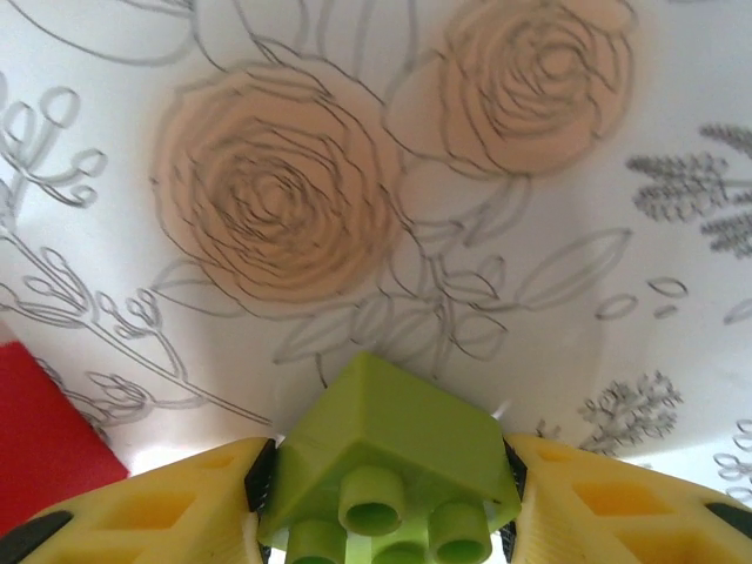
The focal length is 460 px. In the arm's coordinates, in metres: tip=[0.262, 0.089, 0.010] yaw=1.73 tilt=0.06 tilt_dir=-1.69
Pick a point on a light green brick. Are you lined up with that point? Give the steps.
Light green brick: at (388, 471)
Where the gripper would land: (385, 456)
Offset right in the picture ≈ 0.001 m
Offset up in the picture ≈ 0.014 m, after correcting for the viewing angle (in raw pixels, the point is below the landing spot)
Picture right, in the arm's axes = (cos(yaw), sin(yaw)) = (cos(1.73), sin(1.73)) = (-0.159, 0.987)
Picture up, in the arm's axes = (-sin(yaw), cos(yaw)) = (-0.987, -0.159)
Move = offset right × picture right + offset up × picture up = 0.001 × (-0.159, 0.987) + 0.014 × (-0.987, -0.159) = (-0.014, -0.001) m
New position = tip + move = (0.262, 0.089) + (-0.014, -0.001) = (0.248, 0.088) m
Length of the move = √((-0.014)² + (-0.001)²) = 0.014 m
Lined up (within 0.02 m)? 0.014 < 0.02, so yes
